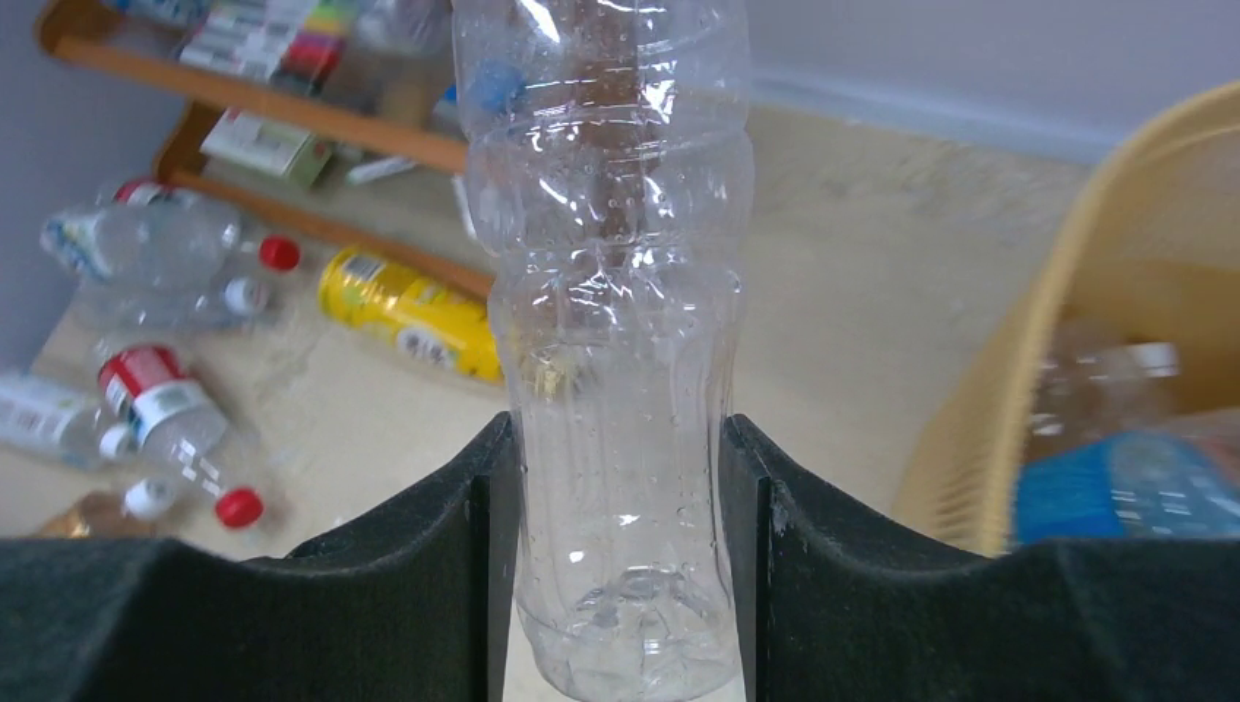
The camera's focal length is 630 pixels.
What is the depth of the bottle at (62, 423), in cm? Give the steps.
True size ≈ 6.1 cm
Opposite edges: (51, 458), (73, 390)
Apparent size = √((73 - 51)² + (458 - 390)²) = 71 px
Distance = focal length × true size / apparent size = 630 × 6.1 / 71 = 54.1 cm
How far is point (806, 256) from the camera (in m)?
0.516
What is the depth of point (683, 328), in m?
0.163
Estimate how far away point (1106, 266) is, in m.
0.255
